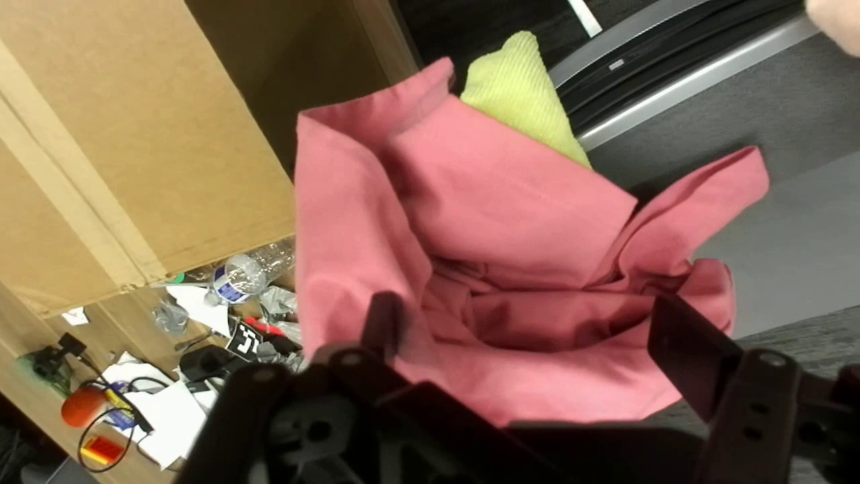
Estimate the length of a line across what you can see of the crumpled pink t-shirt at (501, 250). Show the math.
Physical size: about 17.7 cm
Opposite edges: (294, 191), (735, 317)
Apparent size = sqrt((735 - 294)^2 + (317 - 191)^2) = 459 px
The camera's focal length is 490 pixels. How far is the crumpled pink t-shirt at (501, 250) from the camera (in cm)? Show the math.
Distance from the camera = focal length * physical size / apparent size = 490 * 17.7 / 459 = 18.9 cm
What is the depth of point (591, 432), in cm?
9.4
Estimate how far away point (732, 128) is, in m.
0.192
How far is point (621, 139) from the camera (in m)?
0.204
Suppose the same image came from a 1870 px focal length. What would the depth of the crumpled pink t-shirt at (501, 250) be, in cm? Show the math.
Distance from the camera = focal length * physical size / apparent size = 1870 * 17.7 / 459 = 72.1 cm
